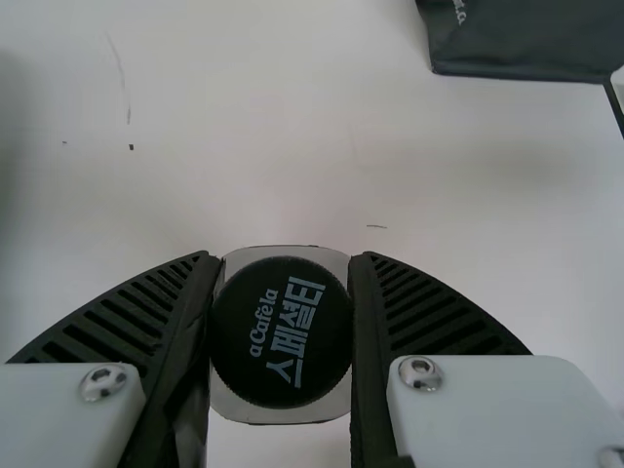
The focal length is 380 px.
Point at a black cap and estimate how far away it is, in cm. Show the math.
Pixel: (280, 331)
Opposite edges: (278, 408), (282, 257)
Apparent size = sqrt((282 - 278)^2 + (408 - 257)^2) = 151 px
Physical size: about 3.9 cm
Distance from the camera = focal length * physical size / apparent size = 380 * 3.9 / 151 = 9.8 cm
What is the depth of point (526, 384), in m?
0.06
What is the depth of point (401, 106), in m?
0.46
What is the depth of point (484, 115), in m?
0.49
